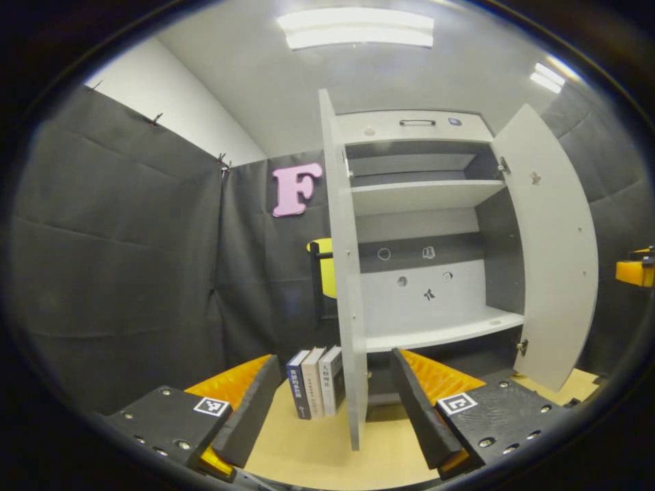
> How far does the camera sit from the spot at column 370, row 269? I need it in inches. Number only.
18.3
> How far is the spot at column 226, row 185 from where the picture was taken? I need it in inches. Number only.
29.7
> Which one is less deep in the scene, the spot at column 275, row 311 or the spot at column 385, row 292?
spot at column 385, row 292
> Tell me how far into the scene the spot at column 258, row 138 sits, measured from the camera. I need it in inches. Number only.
60.2
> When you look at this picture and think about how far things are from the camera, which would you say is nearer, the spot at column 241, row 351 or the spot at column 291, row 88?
spot at column 241, row 351
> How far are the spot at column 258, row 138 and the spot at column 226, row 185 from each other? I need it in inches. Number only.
42.7
